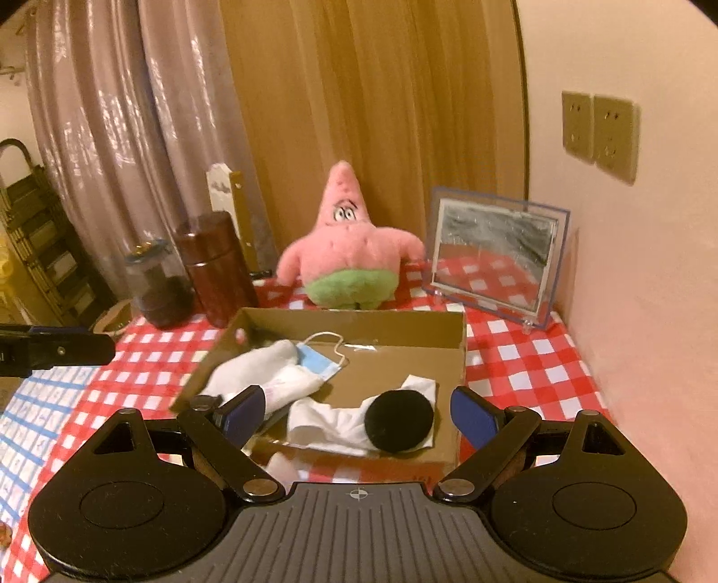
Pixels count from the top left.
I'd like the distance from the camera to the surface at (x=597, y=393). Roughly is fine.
Depth: 34 cm.
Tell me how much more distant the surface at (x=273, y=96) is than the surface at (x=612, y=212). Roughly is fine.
The surface at (x=273, y=96) is farther by 19 cm.
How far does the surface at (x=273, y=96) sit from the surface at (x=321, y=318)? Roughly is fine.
Looks like 40 cm.
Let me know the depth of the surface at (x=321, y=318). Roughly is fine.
Somewhere near 48 cm.
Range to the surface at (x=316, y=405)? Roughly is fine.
Roughly 39 cm.
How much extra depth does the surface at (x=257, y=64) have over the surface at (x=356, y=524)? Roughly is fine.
Estimated 40 cm.
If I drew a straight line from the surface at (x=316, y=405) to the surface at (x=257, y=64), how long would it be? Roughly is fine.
About 56 cm, straight-line.
